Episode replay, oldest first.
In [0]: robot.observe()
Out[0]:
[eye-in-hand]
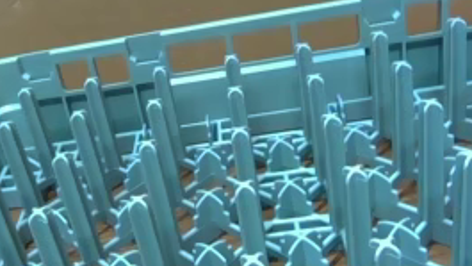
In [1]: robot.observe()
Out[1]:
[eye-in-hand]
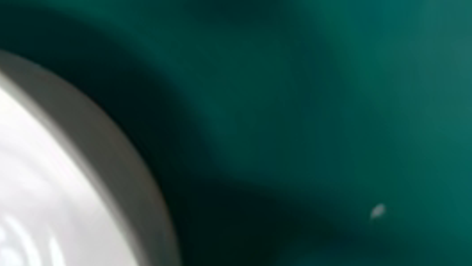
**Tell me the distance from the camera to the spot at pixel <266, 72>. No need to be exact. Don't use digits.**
Twelve centimetres

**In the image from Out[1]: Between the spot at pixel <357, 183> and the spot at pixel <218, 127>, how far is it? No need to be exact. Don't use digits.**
Three centimetres

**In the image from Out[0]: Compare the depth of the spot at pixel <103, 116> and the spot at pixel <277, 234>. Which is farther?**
The spot at pixel <103, 116>

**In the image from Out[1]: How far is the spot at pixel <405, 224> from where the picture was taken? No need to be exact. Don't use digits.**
Twelve centimetres

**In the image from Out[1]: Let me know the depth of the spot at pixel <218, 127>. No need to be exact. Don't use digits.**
Twelve centimetres

